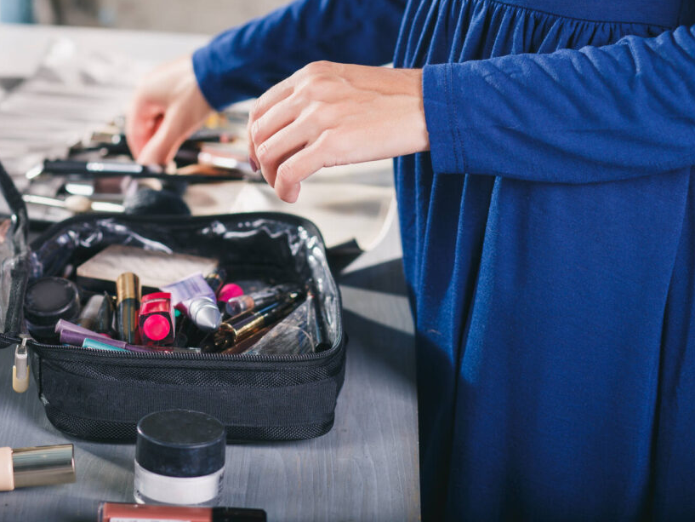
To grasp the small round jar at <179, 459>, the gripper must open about 4.9 centimeters.
